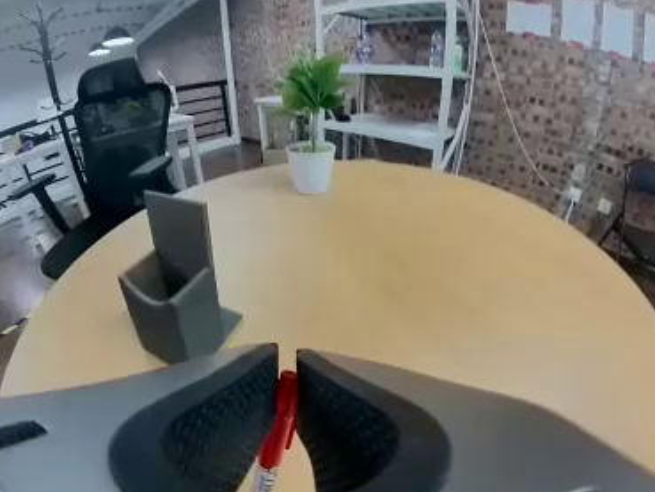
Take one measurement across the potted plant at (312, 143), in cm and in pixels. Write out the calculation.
Physical span ≈ 27.0 cm
Edge pixels: (312, 57), (312, 192)
Span in the image = 192 − 57 = 135 px
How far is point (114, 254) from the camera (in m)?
0.410
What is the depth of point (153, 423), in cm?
5.6
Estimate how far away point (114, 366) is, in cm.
23.1
